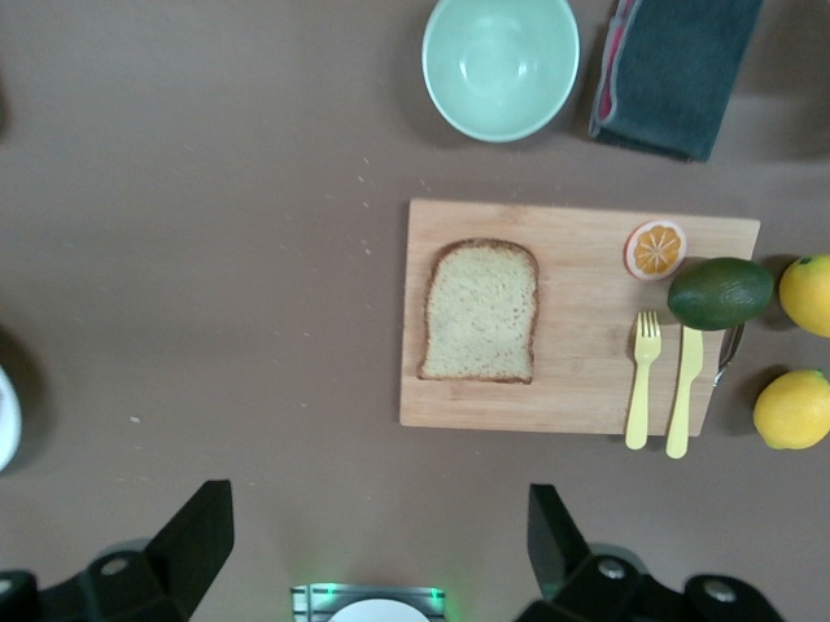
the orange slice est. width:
6 cm
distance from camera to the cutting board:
49 cm
